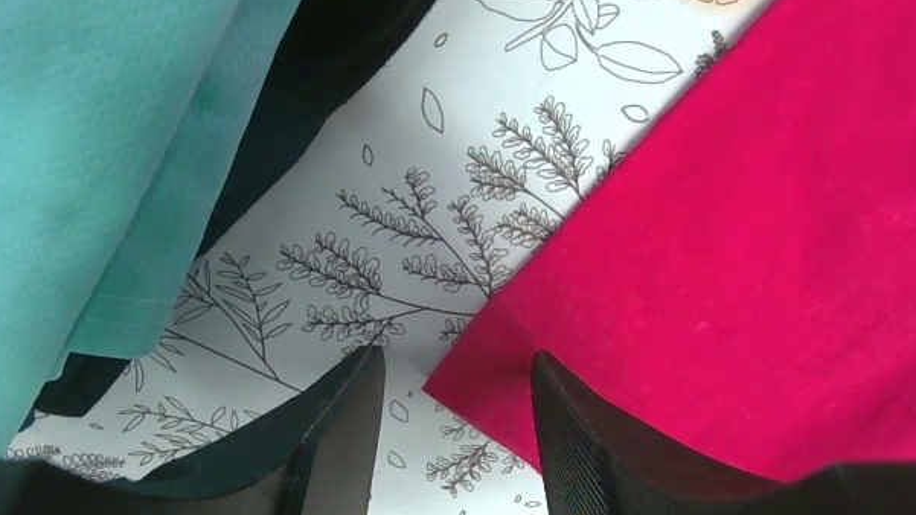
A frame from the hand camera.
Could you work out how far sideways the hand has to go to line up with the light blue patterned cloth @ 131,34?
left: 42 millimetres

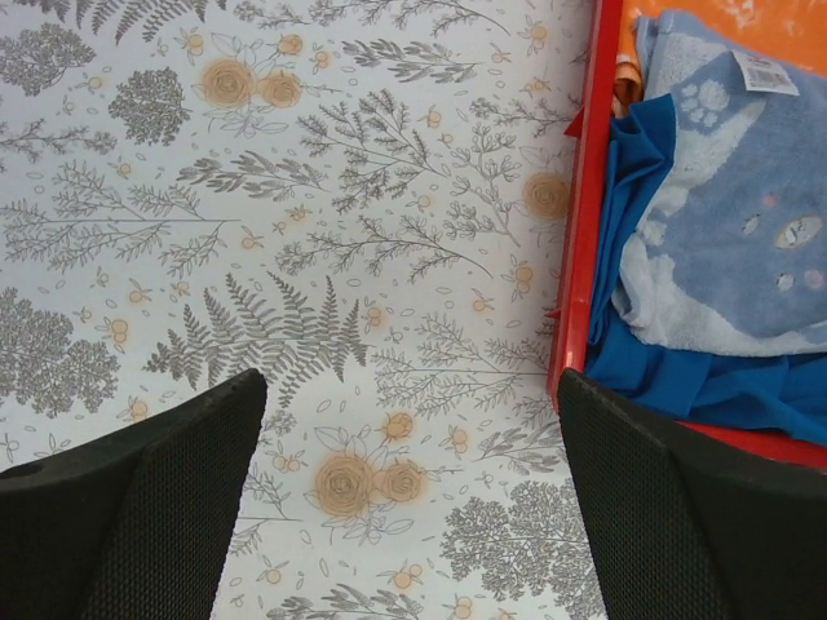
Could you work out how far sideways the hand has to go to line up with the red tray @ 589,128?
right: 113 millimetres

